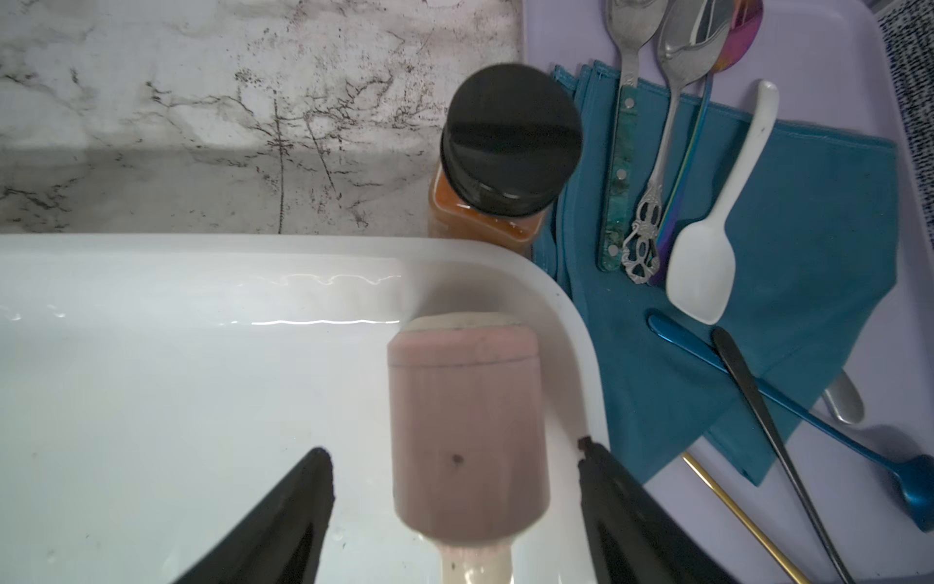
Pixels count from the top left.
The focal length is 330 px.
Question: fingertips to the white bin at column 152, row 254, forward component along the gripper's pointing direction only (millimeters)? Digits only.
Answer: 42

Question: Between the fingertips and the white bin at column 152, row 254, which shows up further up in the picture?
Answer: the white bin at column 152, row 254

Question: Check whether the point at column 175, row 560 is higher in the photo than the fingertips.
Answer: no

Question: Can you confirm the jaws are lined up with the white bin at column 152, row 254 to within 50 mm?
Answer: no

